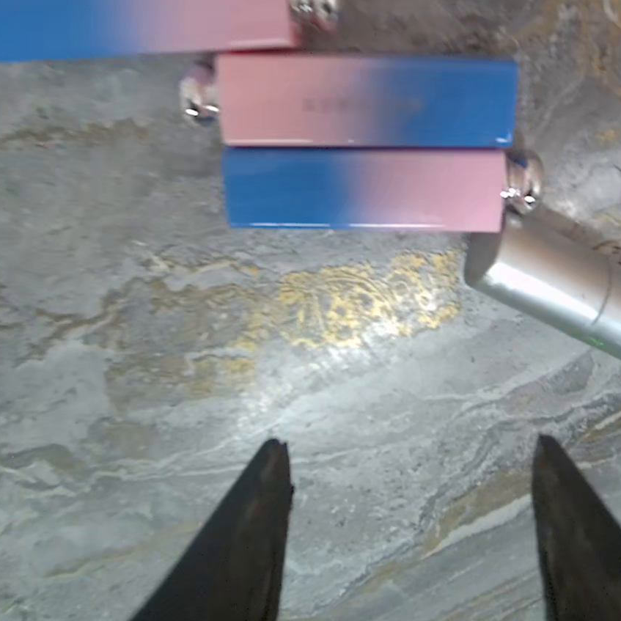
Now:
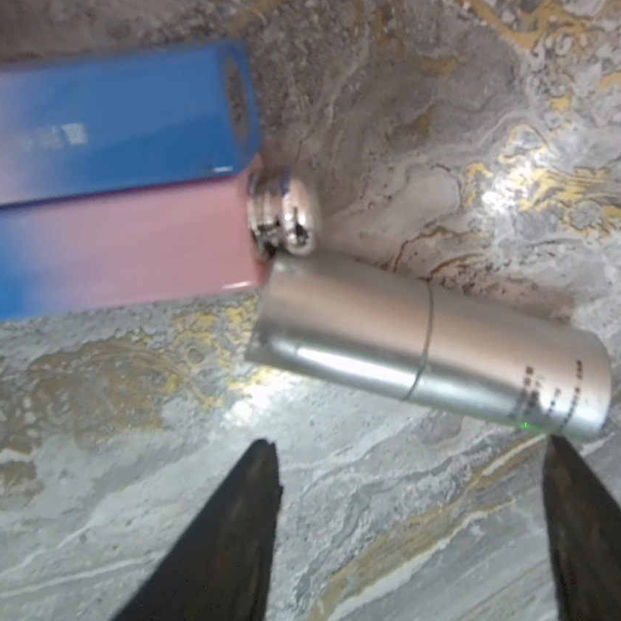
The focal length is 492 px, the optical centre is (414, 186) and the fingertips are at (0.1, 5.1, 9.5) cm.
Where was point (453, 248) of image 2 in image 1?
[612, 232]
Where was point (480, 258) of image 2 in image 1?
out of view
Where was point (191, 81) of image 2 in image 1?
[498, 80]
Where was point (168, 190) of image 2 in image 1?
[460, 152]
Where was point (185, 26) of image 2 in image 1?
[463, 43]
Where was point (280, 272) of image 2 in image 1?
[512, 225]
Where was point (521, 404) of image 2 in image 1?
out of view
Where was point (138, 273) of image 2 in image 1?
[421, 207]
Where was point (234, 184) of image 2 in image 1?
[504, 154]
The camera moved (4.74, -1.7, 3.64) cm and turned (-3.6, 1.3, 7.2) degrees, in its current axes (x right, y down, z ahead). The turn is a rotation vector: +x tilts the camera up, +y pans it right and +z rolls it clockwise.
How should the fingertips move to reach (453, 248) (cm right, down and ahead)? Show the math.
In image 1: (612, 232)
Lens distortion: small
With the camera's turn undone = (612, 232) rotated by (3.6, -1.3, -7.2) degrees = (601, 177)
Shift in x = 601 - 453 = 148 px
Pixels from centre = 601 - 414 = 187 px
Depth = (focal length · move right - pixels from centre · move ahead) / shift = (492 · 4.74 - 187 · 3.64) / 148 = (2332.08 - 680.68) / 148 = 1651.4 / 148 = 11.2 cm
Right of the camera = (x - centre x) · depth / focal length = (453 - 414) · 11.2 / 492 = 0.9 cm
Down from the camera = (y - centre y) · depth / focal length = (248 - 186) · 11.2 / 492 = 1.4 cm
Offset = (right, down, depth) - fingertips = (0.9, 1.4, 11.2) - (0.1, 5.1, 9.5) = (0.8, -3.7, 1.7) cm
Would closing now pinch that exact spot? no
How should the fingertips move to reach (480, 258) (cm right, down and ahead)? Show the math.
In image 1: out of view, so can't triangulate
Estimated depth ≈ 11.4 cm
Right of the camera ≈ 1.5 cm
Down from the camera ≈ 1.5 cm
Offset = (right, down, depth) - fingertips = (1.5, 1.5, 11.4) - (0.1, 5.1, 9.5) = (1.4, -3.6, 1.9) cm
Would closing now pinch that exact spot? no
